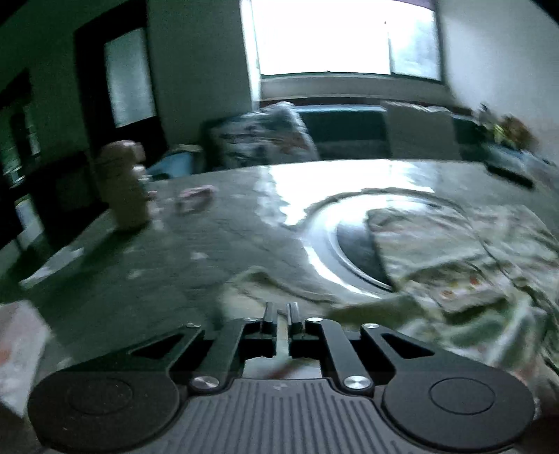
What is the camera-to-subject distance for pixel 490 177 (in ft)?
1.610

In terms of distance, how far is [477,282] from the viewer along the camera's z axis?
0.714 feet

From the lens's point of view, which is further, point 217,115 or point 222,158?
point 217,115

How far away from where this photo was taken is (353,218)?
36.8 cm

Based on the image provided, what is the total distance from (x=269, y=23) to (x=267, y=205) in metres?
2.661

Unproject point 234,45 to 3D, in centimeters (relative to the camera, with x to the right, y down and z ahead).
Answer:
(-36.0, -151.3, 151.8)

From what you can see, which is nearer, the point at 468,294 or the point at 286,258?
the point at 468,294

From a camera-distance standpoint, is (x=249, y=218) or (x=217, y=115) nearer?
(x=249, y=218)

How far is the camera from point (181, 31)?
4.603 feet

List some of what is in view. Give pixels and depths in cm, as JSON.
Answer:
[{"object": "pinkish bottle", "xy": [122, 189], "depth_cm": 36.9}, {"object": "round shiny dish", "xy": [349, 244], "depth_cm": 31.4}]

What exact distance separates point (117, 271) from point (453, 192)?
0.590 m

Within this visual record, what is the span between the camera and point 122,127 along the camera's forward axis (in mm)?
1995

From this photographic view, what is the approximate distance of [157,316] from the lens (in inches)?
9.23

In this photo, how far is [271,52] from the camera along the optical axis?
6.975 feet

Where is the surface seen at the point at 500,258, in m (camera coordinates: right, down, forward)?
(0.271, 0.017, 0.237)

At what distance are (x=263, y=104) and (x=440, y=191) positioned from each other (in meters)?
2.001

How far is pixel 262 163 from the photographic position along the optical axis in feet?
5.008

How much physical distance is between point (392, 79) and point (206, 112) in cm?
188.4
